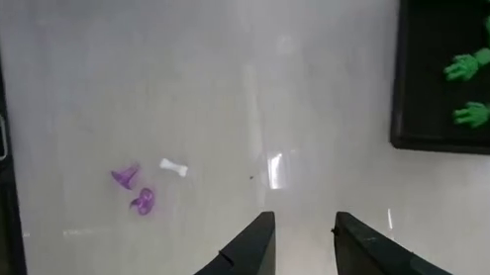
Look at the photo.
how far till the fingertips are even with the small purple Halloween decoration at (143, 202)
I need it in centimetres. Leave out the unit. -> 16.2
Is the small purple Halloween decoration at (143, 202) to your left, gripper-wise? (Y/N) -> Y
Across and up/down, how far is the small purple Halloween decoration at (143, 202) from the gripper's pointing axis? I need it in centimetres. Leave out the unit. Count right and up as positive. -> [-13.3, -6.6]
